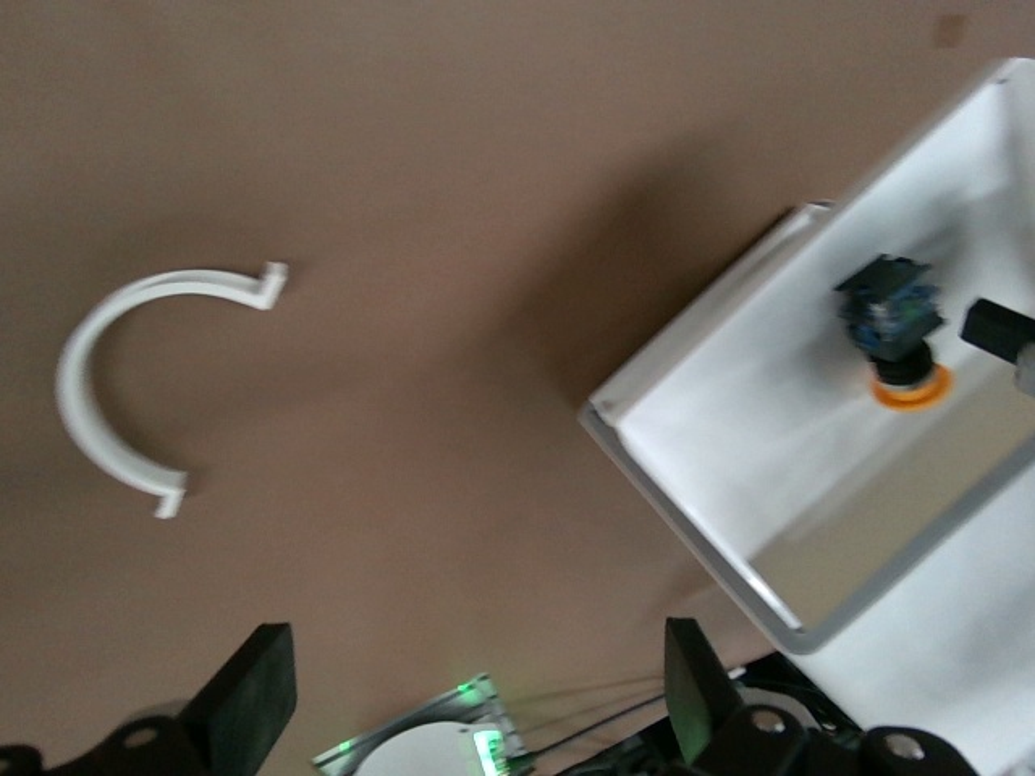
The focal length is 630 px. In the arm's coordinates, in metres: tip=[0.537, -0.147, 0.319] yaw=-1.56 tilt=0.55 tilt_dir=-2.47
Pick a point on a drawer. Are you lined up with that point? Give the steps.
Drawer: at (730, 422)
Where the gripper would land: (340, 274)
Error right in the image ≈ 0.177 m
Error up in the image ≈ -0.047 m
Image right, in the arm's axes = (cos(yaw), sin(yaw)) = (cos(-1.56), sin(-1.56)) = (0.011, -1.000)
Image up, in the arm's axes = (-sin(yaw), cos(yaw)) = (1.000, 0.011)
Move = error right × image right + error up × image up = 0.177 × (0.011, -1.000) + (-0.047) × (1.000, 0.011) = (-0.045, -0.178) m
New position = tip + move = (0.537, -0.147) + (-0.045, -0.178) = (0.492, -0.325) m
Length of the move = √((-0.045)² + (-0.178)²) = 0.184 m
Lined up (within 0.02 m)? 0.184 ≥ 0.02, so no
